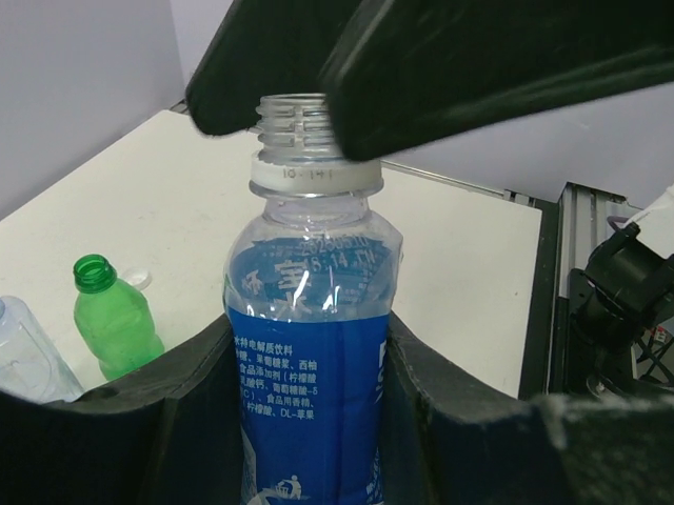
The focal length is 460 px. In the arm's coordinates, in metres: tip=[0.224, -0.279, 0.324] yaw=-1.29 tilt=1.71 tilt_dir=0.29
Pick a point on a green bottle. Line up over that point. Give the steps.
Green bottle: at (112, 312)
Spot straight below the gripper: (315, 309)
Error right in the picture ≈ -0.172 m
Error up in the picture ≈ 0.147 m
Picture right, in the arm's axes = (cos(yaw), sin(yaw)) = (cos(-1.29), sin(-1.29)) = (0.277, -0.961)
Picture up, in the arm's axes = (-sin(yaw), cos(yaw)) = (0.961, 0.277)
Move = error right · picture right + error up · picture up = -0.172 · (0.277, -0.961) + 0.147 · (0.961, 0.277) = (0.094, 0.206) m
Target = tip + move = (0.224, -0.279) + (0.094, 0.206) = (0.318, -0.073) m
Distance to move = √(0.094² + 0.206²) = 0.226 m
Lined up to begin with (within 0.02 m)? 0.226 ≥ 0.02, so no
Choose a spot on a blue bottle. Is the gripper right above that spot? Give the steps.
Blue bottle: at (313, 260)
Spot straight below the gripper: (315, 309)
Error right in the picture ≈ -0.001 m
Error up in the picture ≈ -0.026 m (measured in the arm's xy plane; from this camera angle, the point appears above the landing spot)
Picture right, in the arm's axes = (cos(yaw), sin(yaw)) = (cos(-1.29), sin(-1.29)) = (0.277, -0.961)
Picture up, in the arm's axes = (-sin(yaw), cos(yaw)) = (0.961, 0.277)
Move = error right · picture right + error up · picture up = -0.001 · (0.277, -0.961) + (-0.026) · (0.961, 0.277) = (-0.025, -0.006) m
Target = tip + move = (0.224, -0.279) + (-0.025, -0.006) = (0.199, -0.285) m
Distance to move = √((-0.025)² + (-0.006)²) = 0.026 m
Lined up (within 0.02 m)? 0.026 ≥ 0.02, so no
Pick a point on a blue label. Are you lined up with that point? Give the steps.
Blue label: at (310, 363)
Spot straight below the gripper: (315, 309)
Error right in the picture ≈ -0.001 m
Error up in the picture ≈ -0.043 m
Picture right, in the arm's axes = (cos(yaw), sin(yaw)) = (cos(-1.29), sin(-1.29)) = (0.277, -0.961)
Picture up, in the arm's axes = (-sin(yaw), cos(yaw)) = (0.961, 0.277)
Move = error right · picture right + error up · picture up = -0.001 · (0.277, -0.961) + (-0.043) · (0.961, 0.277) = (-0.042, -0.011) m
Target = tip + move = (0.224, -0.279) + (-0.042, -0.011) = (0.182, -0.290) m
Distance to move = √((-0.042)² + (-0.011)²) = 0.043 m
Lined up (within 0.02 m)? 0.043 ≥ 0.02, so no
